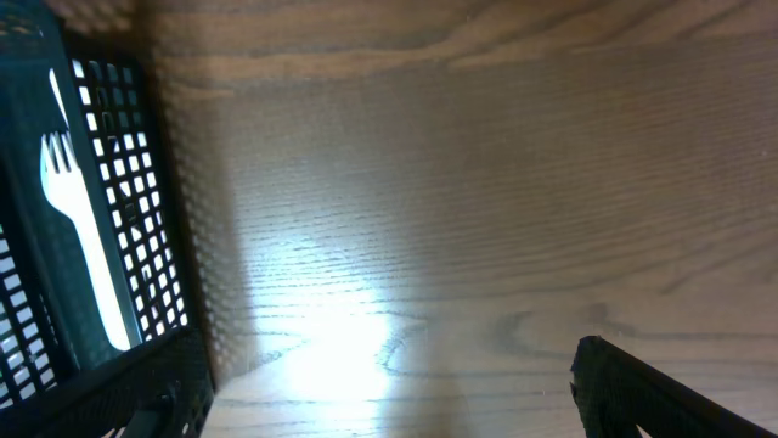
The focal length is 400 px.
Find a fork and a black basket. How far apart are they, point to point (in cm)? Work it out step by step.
Fork: pixel (61, 170), depth ≈ 24.9 cm
Black basket: pixel (57, 352), depth ≈ 28.2 cm
Difference in the image plane ≈ 13.1 cm
Depth difference = 28.2 - 24.9 = 3.3 cm
Distance = sqrt(difference in the image plane^2 + depth difference^2) = sqrt(13.1^2 + 3.3^2) = 13.5 cm
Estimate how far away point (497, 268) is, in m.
0.287
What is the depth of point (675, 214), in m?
0.278
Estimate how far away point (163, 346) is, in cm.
8.5
